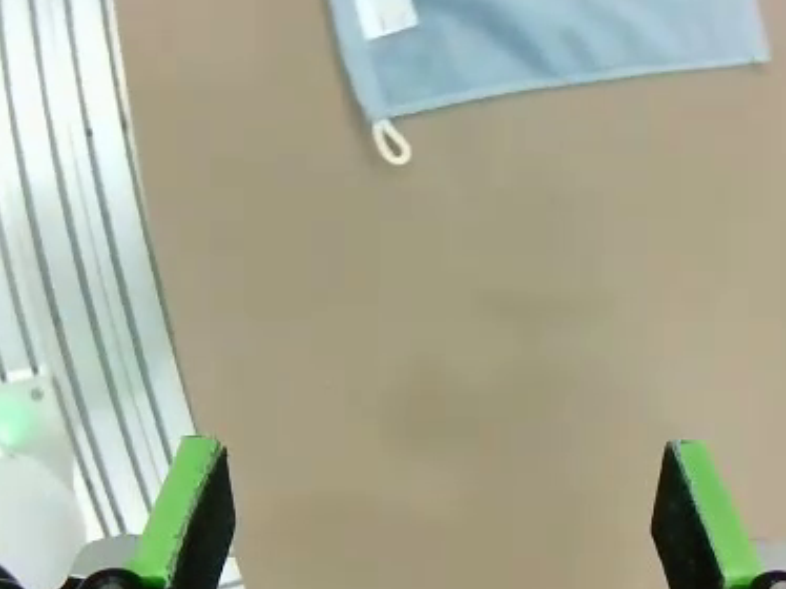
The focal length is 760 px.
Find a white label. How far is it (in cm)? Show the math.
Position in the image: (387, 11)
Edge pixels: (360, 17), (413, 2)
Apparent span = sqrt((413 - 360)^2 + (17 - 2)^2) = 55 px
Physical span: about 3.6 cm
Distance from the camera = focal length * physical span / apparent span = 760 * 3.6 / 55 = 49.7 cm
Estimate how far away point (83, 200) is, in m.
0.551
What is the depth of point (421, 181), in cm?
49.3
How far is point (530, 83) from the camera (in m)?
0.513
